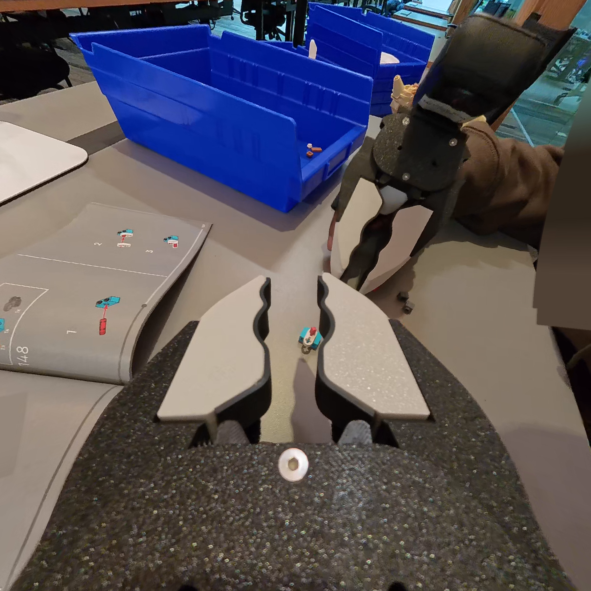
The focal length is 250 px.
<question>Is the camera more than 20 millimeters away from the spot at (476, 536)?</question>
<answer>Yes</answer>
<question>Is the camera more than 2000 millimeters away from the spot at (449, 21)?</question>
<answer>Yes</answer>
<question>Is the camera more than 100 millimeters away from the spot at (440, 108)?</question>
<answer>Yes</answer>
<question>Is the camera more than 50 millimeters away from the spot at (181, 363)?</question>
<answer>Yes</answer>
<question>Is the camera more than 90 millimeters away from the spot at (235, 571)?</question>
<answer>No</answer>
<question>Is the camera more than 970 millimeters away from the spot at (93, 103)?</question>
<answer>No</answer>
